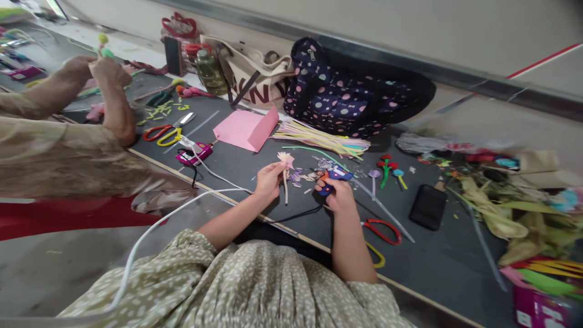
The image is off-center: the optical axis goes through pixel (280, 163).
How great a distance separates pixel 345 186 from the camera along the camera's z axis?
35.0 cm

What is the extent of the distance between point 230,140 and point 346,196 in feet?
1.400

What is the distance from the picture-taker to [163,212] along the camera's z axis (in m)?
0.998

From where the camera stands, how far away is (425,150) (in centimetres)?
49.1

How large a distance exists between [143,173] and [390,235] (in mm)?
985

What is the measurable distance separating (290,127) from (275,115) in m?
0.086

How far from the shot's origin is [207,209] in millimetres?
1055

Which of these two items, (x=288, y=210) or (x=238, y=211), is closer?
(x=238, y=211)

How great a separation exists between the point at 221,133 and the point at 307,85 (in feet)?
1.128

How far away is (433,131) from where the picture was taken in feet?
1.600

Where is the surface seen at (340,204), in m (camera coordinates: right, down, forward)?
(0.144, 0.129, 0.343)

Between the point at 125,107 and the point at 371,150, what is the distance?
838 mm

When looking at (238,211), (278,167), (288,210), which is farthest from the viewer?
(288,210)

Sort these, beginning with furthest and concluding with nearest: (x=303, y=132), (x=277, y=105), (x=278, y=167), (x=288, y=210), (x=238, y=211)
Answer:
1. (x=277, y=105)
2. (x=303, y=132)
3. (x=288, y=210)
4. (x=278, y=167)
5. (x=238, y=211)

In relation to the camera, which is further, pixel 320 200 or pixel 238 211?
pixel 320 200

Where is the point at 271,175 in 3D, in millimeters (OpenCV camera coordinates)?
(-19, 36, 346)

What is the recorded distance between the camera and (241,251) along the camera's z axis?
0.826 feet

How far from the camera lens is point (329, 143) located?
48.8 centimetres

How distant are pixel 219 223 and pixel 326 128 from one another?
498 mm

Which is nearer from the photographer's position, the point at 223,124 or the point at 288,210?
the point at 288,210

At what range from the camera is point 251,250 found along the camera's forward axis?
10.31 inches

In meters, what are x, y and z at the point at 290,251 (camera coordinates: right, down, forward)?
(0.024, 0.272, 0.338)

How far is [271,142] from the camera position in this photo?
520mm
